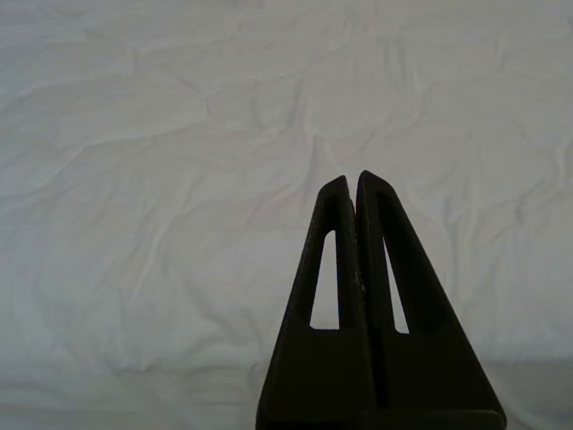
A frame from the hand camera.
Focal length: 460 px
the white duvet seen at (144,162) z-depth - 56.0 centimetres
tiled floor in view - no
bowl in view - no
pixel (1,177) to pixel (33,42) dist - 40.2 centimetres
